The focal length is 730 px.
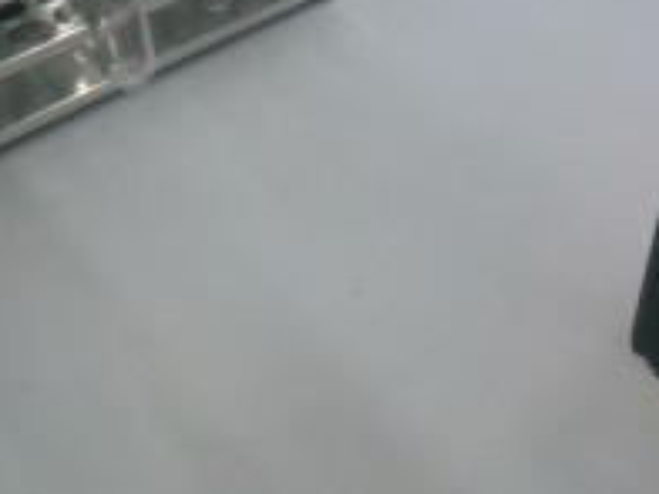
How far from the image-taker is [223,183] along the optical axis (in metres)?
0.289

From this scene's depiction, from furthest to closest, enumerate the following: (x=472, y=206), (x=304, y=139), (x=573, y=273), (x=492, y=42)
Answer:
(x=492, y=42)
(x=304, y=139)
(x=472, y=206)
(x=573, y=273)

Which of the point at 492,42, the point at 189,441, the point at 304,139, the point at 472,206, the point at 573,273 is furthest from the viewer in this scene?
the point at 492,42

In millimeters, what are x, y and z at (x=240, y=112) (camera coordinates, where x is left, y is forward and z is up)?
(40, 318, 59)

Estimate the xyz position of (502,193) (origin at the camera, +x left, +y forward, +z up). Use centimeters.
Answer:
(-6.3, 28.3, 2.0)

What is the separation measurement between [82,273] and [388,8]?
8.23 inches

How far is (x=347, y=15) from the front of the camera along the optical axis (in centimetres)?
36.9

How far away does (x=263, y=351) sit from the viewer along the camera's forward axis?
0.777 feet

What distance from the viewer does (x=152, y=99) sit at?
327mm

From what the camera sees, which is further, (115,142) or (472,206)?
(115,142)

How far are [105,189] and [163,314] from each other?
0.229 ft

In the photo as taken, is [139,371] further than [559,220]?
No

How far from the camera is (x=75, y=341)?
239 mm

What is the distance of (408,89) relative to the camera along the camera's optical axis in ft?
1.074

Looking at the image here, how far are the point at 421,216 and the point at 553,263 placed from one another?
0.155ft

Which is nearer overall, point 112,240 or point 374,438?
point 374,438

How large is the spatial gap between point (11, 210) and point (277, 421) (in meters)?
0.143

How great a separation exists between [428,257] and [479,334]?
0.113ft

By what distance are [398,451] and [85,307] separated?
11.5 cm

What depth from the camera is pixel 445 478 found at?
21.0 centimetres

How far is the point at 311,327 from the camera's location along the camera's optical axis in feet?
0.797

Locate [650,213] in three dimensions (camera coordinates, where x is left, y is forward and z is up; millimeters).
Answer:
(-111, 276, 12)

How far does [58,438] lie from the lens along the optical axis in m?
0.216
